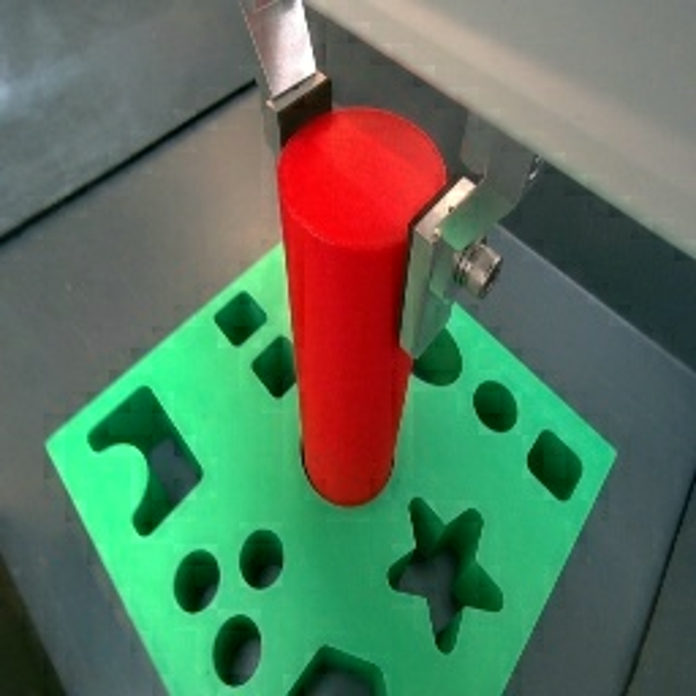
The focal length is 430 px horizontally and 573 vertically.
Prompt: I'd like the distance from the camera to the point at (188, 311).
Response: 13.3 inches

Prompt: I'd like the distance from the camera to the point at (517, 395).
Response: 10.1 inches

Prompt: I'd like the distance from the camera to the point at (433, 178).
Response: 4.9 inches

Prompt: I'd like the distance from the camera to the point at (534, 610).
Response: 8.0 inches

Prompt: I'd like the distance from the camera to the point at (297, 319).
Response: 5.7 inches

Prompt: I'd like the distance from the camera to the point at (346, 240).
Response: 4.4 inches

